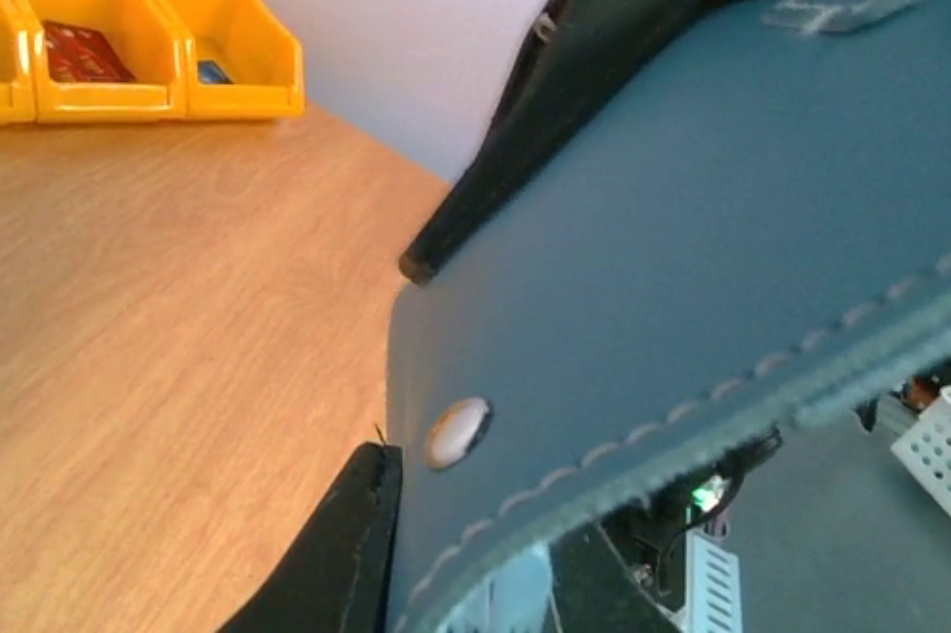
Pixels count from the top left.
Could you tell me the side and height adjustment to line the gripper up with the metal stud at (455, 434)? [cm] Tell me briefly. Roughly 0.0 cm to the right and 1.5 cm up.
